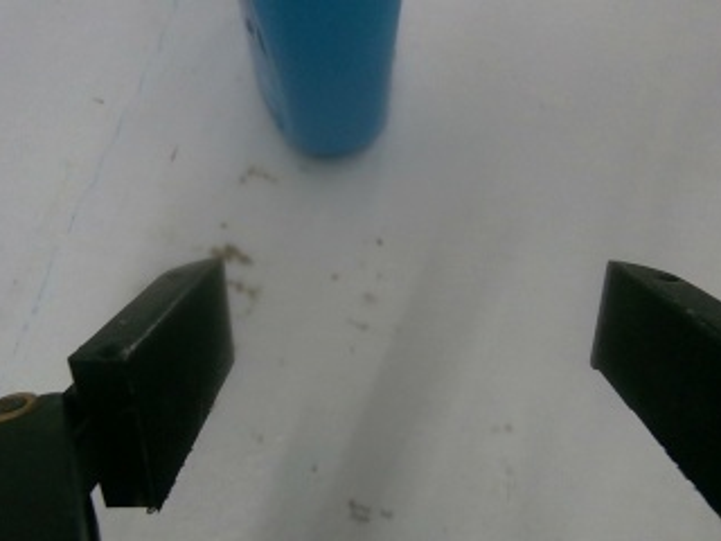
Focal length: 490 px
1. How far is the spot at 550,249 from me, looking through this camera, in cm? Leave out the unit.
18.9
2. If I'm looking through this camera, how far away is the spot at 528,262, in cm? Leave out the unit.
18.8
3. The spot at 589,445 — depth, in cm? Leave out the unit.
17.6
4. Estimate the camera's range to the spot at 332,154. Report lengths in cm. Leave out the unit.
19.3
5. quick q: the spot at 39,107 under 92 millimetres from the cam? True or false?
False.
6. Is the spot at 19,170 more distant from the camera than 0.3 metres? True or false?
False.
